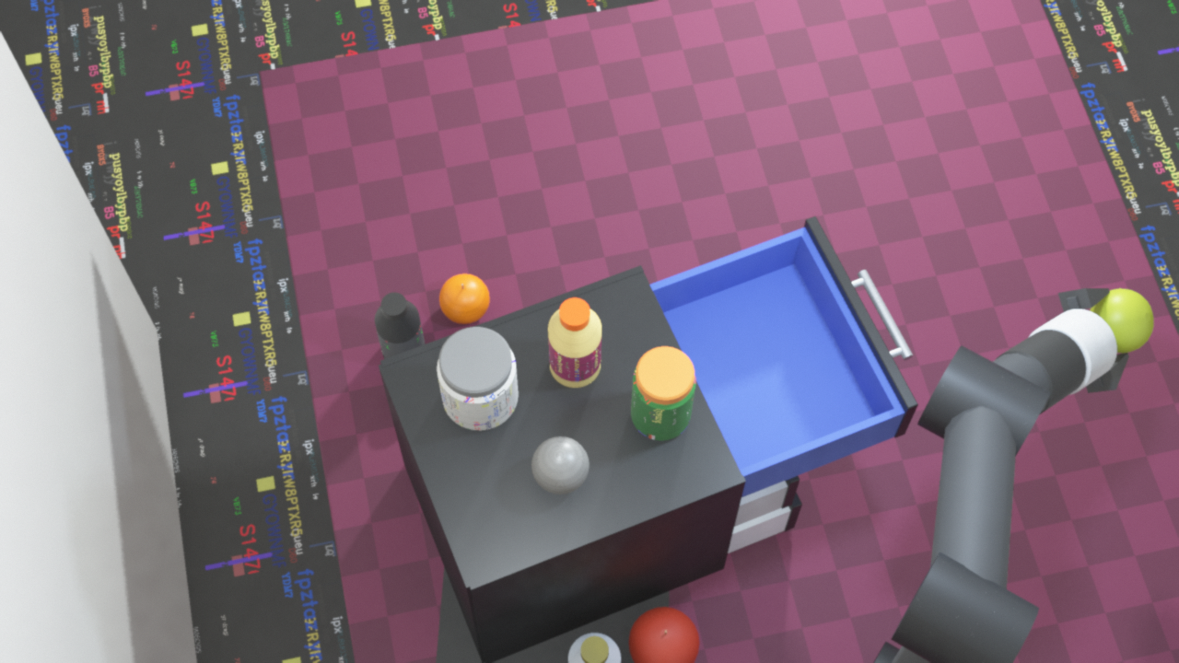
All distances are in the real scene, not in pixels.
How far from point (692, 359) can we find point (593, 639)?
320 mm

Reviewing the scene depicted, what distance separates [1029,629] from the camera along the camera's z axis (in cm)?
145.5

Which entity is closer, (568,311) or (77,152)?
(568,311)

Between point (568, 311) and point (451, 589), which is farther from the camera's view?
point (451, 589)

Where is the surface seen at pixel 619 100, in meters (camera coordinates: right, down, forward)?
(0.040, -0.305, 2.217)

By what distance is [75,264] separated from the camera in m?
2.253

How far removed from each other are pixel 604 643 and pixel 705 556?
0.525ft

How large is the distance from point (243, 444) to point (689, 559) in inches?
44.29

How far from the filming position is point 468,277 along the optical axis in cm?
204.2

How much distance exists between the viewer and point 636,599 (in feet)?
6.231

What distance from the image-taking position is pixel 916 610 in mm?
1469

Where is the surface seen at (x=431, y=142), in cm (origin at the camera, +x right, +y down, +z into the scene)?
(-20.6, -24.7, 218.8)

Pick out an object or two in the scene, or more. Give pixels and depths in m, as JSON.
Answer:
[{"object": "bottle", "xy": [398, 325], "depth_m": 1.955}, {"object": "jar", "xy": [662, 393], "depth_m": 1.606}]

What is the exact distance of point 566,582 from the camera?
173.5 cm

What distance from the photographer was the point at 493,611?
1722 mm

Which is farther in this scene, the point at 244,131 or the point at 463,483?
the point at 244,131

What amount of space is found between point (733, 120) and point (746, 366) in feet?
1.603

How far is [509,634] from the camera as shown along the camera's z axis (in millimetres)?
1819
